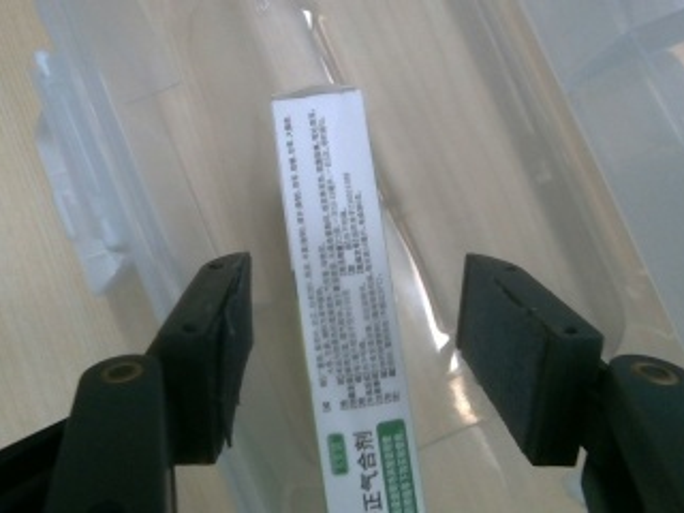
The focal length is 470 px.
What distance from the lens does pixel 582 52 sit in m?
0.245

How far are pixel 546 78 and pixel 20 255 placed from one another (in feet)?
0.913

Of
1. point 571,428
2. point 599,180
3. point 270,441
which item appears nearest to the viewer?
point 571,428

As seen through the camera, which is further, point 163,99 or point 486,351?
point 163,99

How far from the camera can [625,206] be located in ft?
0.796

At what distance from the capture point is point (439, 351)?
0.230 meters

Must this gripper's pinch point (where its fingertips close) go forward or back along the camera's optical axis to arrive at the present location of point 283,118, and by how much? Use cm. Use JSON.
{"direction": "forward", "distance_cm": 2.0}

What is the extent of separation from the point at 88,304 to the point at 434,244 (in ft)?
0.565

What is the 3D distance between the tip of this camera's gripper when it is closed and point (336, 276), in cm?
2.0

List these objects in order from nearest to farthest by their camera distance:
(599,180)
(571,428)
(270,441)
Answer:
(571,428) < (270,441) < (599,180)

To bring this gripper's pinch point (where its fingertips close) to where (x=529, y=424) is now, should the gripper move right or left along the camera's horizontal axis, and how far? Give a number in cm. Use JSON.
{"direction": "right", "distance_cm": 2.9}

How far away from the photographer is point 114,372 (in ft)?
0.215

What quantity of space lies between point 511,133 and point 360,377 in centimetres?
16.6

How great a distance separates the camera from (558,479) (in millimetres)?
233

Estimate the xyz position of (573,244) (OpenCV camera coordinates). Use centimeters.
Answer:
(11.5, -0.6, 23.9)

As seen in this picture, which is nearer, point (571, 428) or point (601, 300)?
point (571, 428)

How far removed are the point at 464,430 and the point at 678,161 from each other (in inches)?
6.87

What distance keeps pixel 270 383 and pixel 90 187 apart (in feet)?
0.429

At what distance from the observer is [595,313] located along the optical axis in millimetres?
238

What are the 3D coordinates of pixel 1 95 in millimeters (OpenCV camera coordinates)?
(-172, -81, 222)

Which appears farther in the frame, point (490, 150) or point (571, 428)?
point (490, 150)

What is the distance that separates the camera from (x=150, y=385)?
6.2 cm

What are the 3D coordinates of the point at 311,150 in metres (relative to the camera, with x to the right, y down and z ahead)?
(-0.009, -0.030, 0.133)

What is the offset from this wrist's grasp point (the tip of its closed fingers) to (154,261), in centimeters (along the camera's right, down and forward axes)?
(-5.5, -0.5, 1.6)

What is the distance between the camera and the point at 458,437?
0.231 m

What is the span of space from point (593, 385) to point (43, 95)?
152 millimetres

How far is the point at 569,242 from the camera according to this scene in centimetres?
23.9
